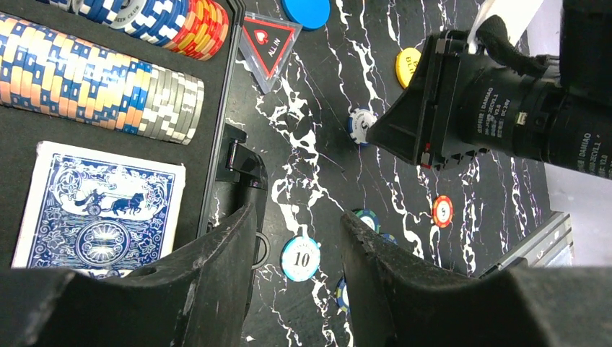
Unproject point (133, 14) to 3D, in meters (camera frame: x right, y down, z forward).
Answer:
(-0.086, -0.083, 0.159)

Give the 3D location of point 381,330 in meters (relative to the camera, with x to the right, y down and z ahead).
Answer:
(0.018, 0.034, 0.068)

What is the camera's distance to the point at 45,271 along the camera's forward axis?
1.38 inches

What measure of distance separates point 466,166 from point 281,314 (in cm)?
31.9

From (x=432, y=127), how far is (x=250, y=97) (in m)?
0.144

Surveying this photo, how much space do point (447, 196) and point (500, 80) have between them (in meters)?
0.225

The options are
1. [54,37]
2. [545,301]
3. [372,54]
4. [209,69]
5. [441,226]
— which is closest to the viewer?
[545,301]

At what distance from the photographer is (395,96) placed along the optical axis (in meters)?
0.350

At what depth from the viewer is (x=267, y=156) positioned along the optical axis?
10.42 inches

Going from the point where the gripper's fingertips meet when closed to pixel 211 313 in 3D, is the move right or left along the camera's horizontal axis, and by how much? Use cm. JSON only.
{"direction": "left", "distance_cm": 2.1}

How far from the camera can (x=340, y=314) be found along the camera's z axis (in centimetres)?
30.5

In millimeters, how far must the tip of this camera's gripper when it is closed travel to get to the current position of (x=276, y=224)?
123

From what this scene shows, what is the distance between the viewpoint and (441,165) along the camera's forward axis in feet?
0.778

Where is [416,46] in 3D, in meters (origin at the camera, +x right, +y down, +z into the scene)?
(0.139, -0.155, 0.371)

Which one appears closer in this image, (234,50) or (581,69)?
(581,69)

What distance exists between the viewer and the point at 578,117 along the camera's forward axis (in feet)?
0.537

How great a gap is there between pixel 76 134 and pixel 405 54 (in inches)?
12.92

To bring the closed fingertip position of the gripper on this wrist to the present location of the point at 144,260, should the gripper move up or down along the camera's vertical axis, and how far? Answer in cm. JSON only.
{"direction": "down", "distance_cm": 2.6}

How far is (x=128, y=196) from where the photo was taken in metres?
0.158

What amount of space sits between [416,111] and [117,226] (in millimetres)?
223

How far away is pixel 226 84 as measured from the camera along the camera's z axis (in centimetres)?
19.2

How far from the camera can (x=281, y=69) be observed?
0.862ft

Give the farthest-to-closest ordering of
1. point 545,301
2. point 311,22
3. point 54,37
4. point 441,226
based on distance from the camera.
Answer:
point 441,226, point 311,22, point 54,37, point 545,301

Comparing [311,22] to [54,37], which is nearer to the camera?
[54,37]

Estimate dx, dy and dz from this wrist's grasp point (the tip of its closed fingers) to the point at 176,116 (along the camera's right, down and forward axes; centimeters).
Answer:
(-6.2, -4.9, 1.3)

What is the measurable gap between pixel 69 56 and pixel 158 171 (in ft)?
0.211
